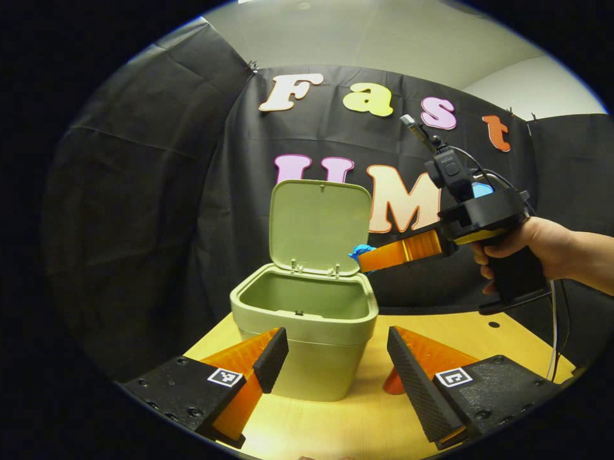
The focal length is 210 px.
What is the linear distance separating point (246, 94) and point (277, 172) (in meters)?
0.543

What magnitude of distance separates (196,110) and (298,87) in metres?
0.483

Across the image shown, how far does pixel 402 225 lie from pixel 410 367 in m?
0.710

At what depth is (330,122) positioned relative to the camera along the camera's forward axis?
0.720 meters

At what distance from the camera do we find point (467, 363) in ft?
0.183

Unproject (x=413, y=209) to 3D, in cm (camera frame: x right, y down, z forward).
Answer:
(40.2, -8.9, 69.0)

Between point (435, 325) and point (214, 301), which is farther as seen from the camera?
point (214, 301)

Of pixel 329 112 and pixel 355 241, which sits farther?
pixel 329 112

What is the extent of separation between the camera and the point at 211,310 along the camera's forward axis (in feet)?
3.045

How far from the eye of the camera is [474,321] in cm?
47.8

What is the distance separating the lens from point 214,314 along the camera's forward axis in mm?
942

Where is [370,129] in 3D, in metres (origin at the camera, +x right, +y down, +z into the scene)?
(0.242, -0.470, 0.699)

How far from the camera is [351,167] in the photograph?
2.342 feet

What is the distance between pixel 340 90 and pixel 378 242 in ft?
2.615

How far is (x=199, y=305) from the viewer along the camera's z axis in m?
0.850

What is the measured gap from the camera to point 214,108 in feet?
2.171

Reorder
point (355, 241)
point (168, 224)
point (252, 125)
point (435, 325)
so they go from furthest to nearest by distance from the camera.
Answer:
point (252, 125) > point (168, 224) > point (435, 325) > point (355, 241)

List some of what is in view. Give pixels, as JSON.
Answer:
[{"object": "paper", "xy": [362, 250]}]
